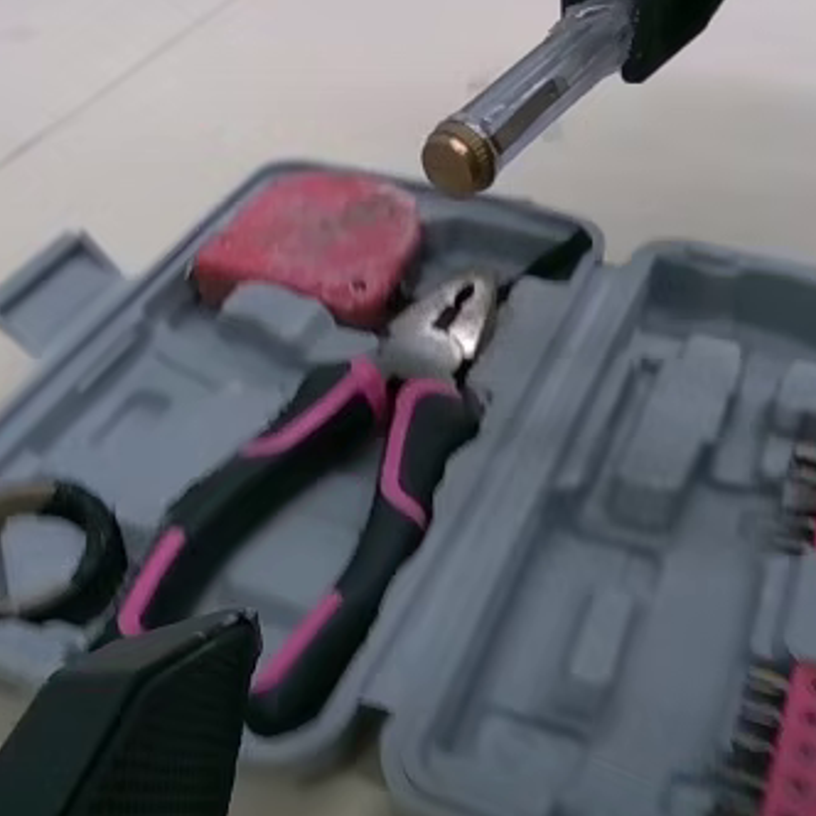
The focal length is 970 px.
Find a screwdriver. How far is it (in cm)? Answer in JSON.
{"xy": [581, 50], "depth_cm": 17.9}
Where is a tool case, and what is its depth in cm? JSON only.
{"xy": [603, 578], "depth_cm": 21.3}
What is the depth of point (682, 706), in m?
0.196
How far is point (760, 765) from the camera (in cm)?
18.3
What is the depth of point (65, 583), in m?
0.213
